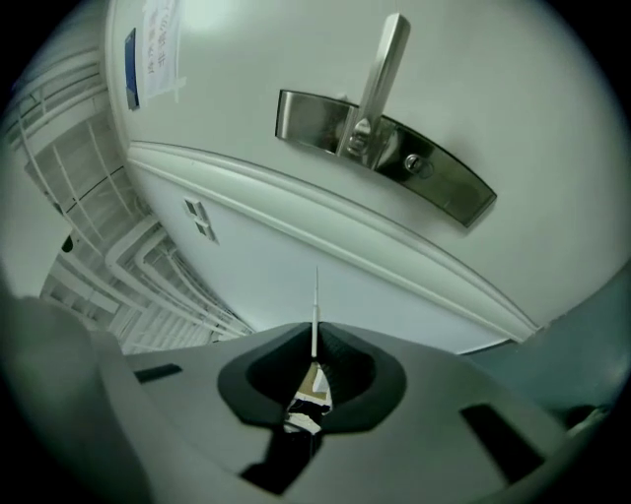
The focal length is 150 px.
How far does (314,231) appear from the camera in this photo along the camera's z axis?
286 mm

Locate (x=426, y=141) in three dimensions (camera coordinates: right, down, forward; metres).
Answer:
(0.126, -0.126, 0.123)

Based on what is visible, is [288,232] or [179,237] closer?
[288,232]

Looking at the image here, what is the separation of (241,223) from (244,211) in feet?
0.35

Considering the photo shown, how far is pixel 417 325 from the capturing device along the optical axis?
1.414ft

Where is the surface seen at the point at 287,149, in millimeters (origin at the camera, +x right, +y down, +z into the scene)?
(-45, -159, 202)

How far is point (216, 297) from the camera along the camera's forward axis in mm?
2286

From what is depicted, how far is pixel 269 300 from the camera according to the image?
0.90 meters

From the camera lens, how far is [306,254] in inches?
15.12

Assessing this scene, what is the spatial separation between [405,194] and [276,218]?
0.23 m

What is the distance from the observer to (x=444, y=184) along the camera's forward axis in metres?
0.15

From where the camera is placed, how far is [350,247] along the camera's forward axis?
28.0 centimetres

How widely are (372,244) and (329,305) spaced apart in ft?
1.25

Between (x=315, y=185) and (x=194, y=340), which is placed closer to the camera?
(x=315, y=185)

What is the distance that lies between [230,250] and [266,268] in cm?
18.4

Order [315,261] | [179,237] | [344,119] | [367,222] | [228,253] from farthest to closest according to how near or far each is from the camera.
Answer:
[179,237] → [228,253] → [315,261] → [367,222] → [344,119]

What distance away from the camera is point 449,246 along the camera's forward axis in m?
0.21

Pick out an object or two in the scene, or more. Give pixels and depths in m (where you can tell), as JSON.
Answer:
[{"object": "lock plate", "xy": [394, 157], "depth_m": 0.152}, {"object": "thin key", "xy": [316, 316]}, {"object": "handle", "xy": [383, 68]}, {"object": "round keyhole", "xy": [415, 164], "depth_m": 0.148}]
